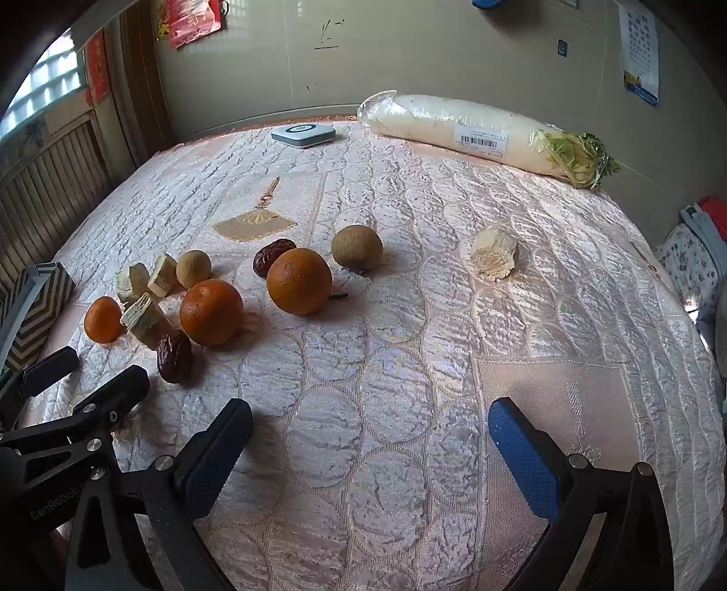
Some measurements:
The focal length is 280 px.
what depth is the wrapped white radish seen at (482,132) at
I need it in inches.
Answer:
Approximately 9.3 in.
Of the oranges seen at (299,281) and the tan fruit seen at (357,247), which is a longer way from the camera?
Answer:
The tan fruit.
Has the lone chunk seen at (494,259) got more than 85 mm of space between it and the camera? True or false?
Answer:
True.
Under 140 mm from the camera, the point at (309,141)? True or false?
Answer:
False.
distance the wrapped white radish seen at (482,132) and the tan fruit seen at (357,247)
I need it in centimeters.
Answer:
Approximately 23.5 cm.
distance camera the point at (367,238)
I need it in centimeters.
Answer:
Approximately 14.5 cm.
